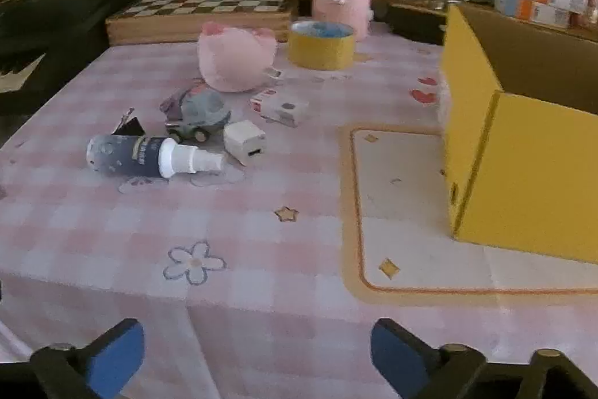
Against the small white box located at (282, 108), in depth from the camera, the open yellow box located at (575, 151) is closer.
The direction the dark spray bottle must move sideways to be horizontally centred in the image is right.
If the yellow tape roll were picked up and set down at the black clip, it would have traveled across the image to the left.
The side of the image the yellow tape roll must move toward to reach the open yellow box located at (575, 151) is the right.
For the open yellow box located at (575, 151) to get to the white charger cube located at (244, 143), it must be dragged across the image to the left.
